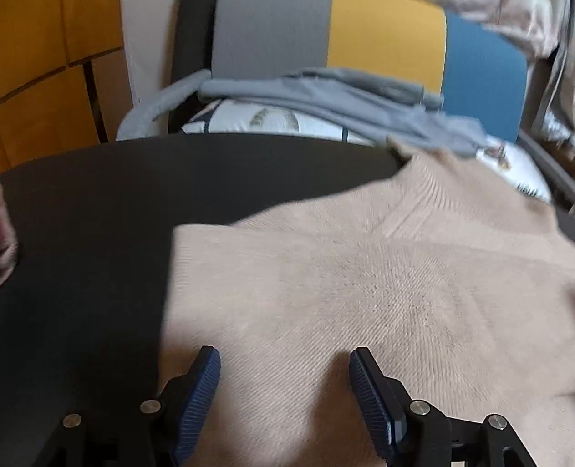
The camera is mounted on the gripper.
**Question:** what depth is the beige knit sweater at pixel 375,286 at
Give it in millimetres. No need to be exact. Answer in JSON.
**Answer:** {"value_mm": 151}

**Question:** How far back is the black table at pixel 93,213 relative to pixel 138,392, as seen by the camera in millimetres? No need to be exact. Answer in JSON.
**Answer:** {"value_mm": 112}

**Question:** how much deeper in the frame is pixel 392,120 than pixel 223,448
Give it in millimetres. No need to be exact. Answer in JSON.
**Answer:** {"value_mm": 539}

